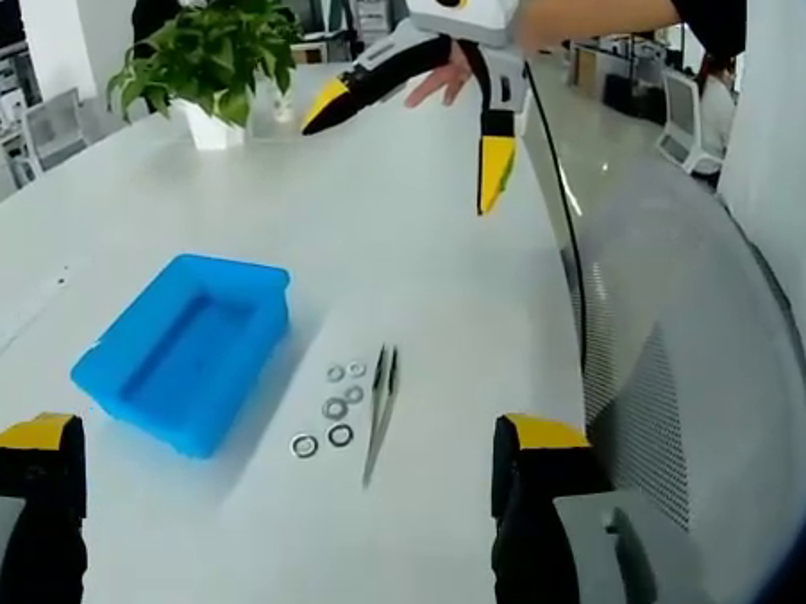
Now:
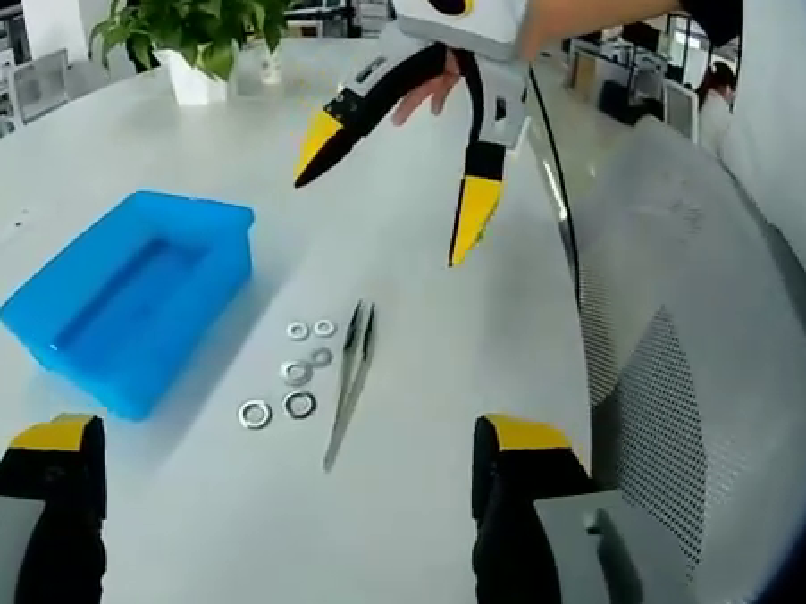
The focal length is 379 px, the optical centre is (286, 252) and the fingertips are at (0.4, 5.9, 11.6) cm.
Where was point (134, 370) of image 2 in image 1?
[198, 416]
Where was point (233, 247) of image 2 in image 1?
[273, 306]
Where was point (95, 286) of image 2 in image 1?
[150, 342]
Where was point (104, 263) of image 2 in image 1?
[157, 321]
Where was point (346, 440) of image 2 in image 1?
[379, 463]
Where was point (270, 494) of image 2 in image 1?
[320, 510]
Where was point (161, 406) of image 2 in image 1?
[223, 445]
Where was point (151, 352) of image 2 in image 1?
[214, 404]
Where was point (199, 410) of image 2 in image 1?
[255, 447]
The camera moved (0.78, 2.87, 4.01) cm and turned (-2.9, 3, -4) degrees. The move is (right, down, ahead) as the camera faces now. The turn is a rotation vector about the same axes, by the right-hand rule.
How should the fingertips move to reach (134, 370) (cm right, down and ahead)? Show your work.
In image 1: (198, 416)
Lens distortion: too large to triangulate
Estimated depth ≈ 17.9 cm
Right of the camera ≈ -7.9 cm
Down from the camera ≈ 6.2 cm
Offset = (right, down, depth) - fingertips = (-7.9, 6.2, 17.9) - (0.4, 5.9, 11.6) = (-8.3, 0.3, 6.3) cm
Between the fingers? no
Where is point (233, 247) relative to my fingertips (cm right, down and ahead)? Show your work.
In image 1: (273, 306)
Lens distortion: small
With the camera's turn undone = (273, 306) rotated by (2.9, -3, 4) degrees = (250, 285)
Disparity in y = 285 - 247 = 38 px
Pixels from centre = 285 - 252 = 33 px
Depth = (focal length * move down - pixels from centre * move ahead) / disparity = (379 * 2.87 - 33 * 4.01) / 38 = (1087.73 - 132.33) / 38 = 955.4 / 38 = 25.1 cm
Right of the camera = (x - centre x) * depth / focal length = (233 - 286) * 25.1 / 379 = -3.5 cm
Down from the camera = (y - centre y) * depth / focal length = (247 - 252) * 25.1 / 379 = -0.3 cm
Offset = (right, down, depth) - fingertips = (-3.5, -0.3, 25.1) - (0.4, 5.9, 11.6) = (-3.9, -6.2, 13.5) cm
Between the fingers? no
